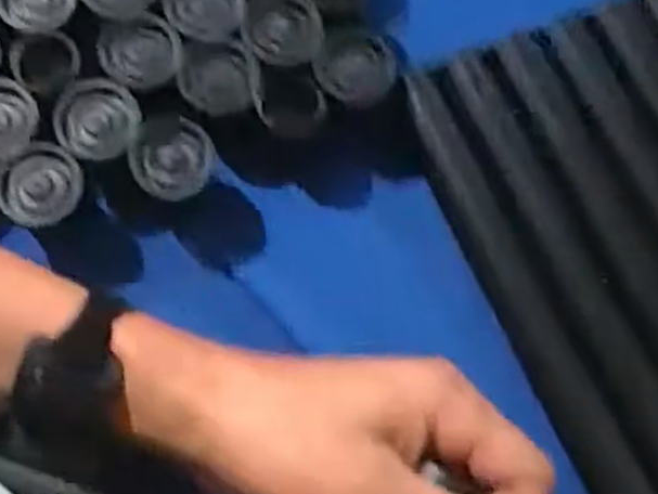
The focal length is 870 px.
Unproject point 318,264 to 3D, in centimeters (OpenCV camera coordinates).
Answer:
(-0.6, 0.8, 38.0)

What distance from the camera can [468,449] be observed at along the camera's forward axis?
28.9 centimetres

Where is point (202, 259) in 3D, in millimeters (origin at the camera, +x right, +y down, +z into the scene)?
(-56, 5, 377)

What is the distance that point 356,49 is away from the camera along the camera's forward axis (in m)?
0.384

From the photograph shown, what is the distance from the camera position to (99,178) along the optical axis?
0.384m

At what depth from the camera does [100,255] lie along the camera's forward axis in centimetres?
38.4

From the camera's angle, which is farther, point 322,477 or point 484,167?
point 484,167

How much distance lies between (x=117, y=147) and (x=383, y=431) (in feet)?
0.549

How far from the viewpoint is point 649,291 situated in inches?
15.64

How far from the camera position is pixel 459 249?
0.388 m

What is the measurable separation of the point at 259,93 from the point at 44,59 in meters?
0.095

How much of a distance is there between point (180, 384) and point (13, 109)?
0.152 meters

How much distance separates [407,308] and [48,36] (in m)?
0.197

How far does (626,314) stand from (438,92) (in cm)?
12.7

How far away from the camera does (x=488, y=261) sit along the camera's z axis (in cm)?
38.7

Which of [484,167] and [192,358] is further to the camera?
[484,167]

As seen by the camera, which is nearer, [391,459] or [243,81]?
[391,459]

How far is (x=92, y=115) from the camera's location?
366 millimetres

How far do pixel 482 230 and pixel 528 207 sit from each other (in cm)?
2.4

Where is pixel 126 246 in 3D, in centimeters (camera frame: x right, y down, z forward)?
(-9.1, 0.0, 38.3)

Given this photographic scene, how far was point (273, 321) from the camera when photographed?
1.235ft
